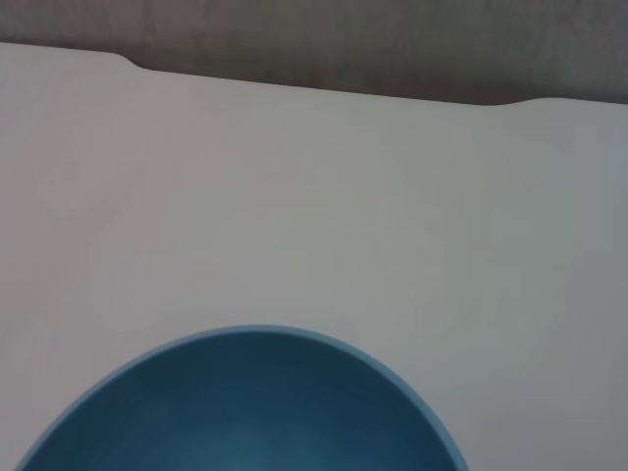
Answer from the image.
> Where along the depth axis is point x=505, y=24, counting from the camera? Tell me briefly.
Estimated at 46.6cm.
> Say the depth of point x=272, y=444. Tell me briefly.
About 25.9cm.
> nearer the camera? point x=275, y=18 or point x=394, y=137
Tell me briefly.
It's point x=394, y=137.
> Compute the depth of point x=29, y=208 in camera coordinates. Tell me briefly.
40.8cm, roughly.
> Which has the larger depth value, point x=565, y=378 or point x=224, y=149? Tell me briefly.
Point x=224, y=149 sits farther back.
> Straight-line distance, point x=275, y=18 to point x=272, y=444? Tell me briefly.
Around 38.7cm, point to point.
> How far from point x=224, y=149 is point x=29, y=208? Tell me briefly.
Around 14.0cm, point to point.
